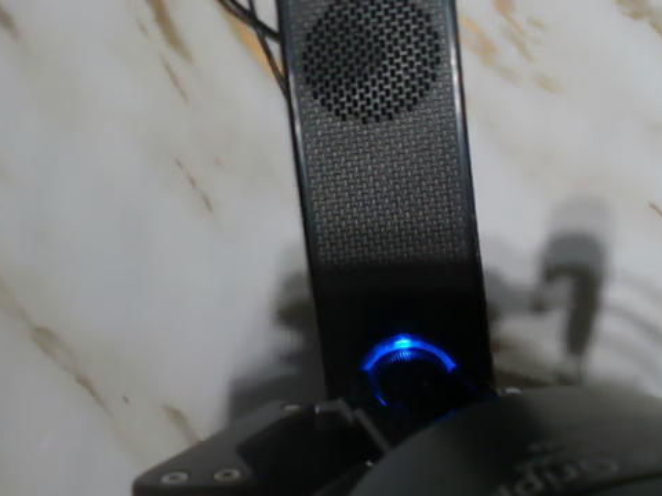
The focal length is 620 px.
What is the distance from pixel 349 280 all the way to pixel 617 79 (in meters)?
0.14

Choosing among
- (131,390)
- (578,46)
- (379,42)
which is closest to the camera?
(379,42)

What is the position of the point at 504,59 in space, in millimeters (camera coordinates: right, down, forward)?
(72, -78, 263)

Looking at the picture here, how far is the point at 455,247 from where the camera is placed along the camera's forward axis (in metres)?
0.23

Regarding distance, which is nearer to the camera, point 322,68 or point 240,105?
point 322,68

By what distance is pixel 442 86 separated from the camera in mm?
216

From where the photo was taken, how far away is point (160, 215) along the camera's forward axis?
0.897 ft

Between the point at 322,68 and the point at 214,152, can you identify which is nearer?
the point at 322,68

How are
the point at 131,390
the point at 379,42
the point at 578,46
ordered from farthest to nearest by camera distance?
the point at 131,390
the point at 578,46
the point at 379,42

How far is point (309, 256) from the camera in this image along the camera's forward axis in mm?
228

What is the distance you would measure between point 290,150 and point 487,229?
0.09 metres

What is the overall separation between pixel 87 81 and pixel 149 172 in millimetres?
47

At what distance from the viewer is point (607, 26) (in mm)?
260

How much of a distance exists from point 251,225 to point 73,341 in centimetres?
9.8

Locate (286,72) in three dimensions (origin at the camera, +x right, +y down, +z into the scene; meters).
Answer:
(-0.016, -0.062, 0.221)

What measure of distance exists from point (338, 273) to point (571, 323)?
0.11m

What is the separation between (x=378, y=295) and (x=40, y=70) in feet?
0.58

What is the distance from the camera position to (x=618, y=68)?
0.858 feet

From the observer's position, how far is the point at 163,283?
276 mm

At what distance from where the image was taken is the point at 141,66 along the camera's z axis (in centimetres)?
26.8

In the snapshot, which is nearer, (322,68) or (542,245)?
(322,68)

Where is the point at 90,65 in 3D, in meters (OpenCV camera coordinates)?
(-0.105, -0.079, 0.269)

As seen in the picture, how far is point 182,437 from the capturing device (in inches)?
11.12
